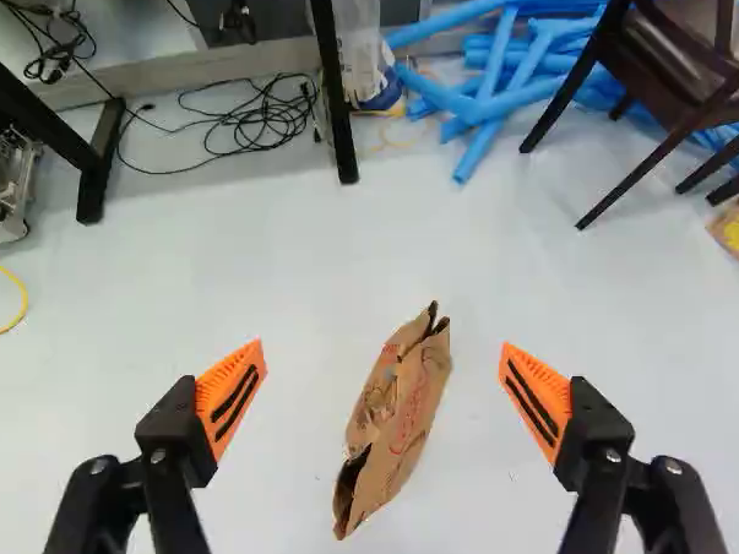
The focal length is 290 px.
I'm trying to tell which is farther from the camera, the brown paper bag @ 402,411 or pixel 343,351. It would be pixel 343,351.
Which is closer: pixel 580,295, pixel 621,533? pixel 621,533
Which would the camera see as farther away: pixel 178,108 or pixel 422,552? Pixel 178,108 is the more distant one.
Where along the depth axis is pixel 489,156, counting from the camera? Somewhere near 107.7 cm.
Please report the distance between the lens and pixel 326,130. Roughly 114.2 cm.
